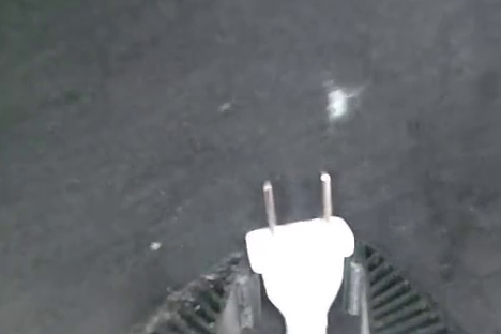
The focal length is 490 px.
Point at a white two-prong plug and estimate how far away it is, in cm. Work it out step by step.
Location: (299, 256)
Edge pixels: (264, 284), (353, 248)
Apparent size = √((353 - 264)² + (284 - 248)²) = 96 px
True size ≈ 2.3 cm
Distance from the camera = focal length × true size / apparent size = 490 × 2.3 / 96 = 11.7 cm
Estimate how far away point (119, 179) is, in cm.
10.5
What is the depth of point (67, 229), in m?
0.108
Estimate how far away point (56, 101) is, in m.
0.097
